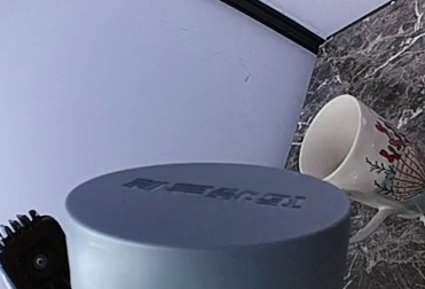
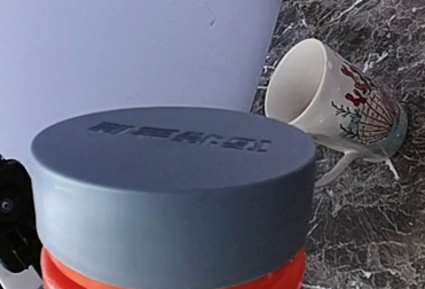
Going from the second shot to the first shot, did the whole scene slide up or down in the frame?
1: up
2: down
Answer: 2
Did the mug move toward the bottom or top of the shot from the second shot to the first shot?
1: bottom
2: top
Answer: 1
